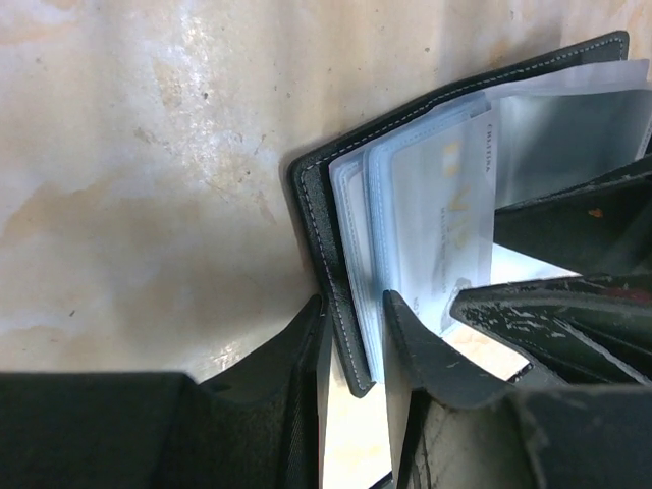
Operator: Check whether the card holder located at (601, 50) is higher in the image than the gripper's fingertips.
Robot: Yes.
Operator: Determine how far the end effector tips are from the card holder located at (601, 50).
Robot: I estimate 0.166 m.
